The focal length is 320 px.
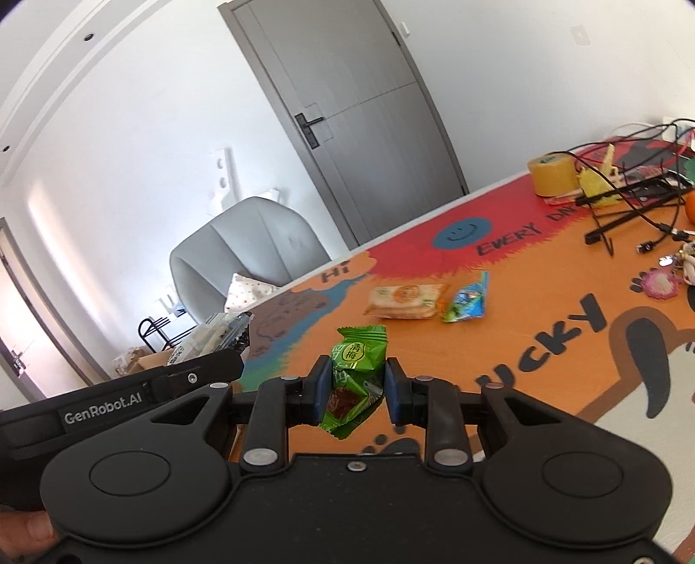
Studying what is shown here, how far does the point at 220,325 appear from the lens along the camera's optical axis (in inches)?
7.05

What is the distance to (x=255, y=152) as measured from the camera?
175.2 cm

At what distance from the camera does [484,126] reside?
129.3 cm

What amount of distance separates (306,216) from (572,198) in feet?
5.648

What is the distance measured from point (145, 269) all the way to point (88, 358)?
1.097 meters

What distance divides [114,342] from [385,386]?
300.1 cm

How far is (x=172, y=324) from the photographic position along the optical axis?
2.109 m

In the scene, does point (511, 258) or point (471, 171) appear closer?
point (511, 258)

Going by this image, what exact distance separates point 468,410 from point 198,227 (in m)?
2.136

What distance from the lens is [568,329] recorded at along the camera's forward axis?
0.235 m

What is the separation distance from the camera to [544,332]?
9.70 inches

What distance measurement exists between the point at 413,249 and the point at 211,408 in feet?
1.466

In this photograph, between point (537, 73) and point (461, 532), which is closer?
point (461, 532)

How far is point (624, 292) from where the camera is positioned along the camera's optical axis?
225 mm

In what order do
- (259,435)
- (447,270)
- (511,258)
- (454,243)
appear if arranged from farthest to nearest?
(454,243) > (447,270) > (511,258) > (259,435)

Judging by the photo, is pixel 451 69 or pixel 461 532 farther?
pixel 451 69

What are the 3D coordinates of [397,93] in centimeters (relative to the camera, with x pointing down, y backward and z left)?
(-115.6, -168.4, -24.3)

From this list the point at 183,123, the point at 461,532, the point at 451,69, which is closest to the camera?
the point at 461,532

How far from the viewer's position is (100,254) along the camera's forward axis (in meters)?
1.867

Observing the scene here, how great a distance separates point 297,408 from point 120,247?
2.465 m

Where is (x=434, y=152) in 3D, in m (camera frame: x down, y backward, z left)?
(-0.835, -1.871, -0.482)

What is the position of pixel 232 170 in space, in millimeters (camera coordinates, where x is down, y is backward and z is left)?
(-700, -1768, 748)

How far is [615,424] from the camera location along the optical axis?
14.8cm
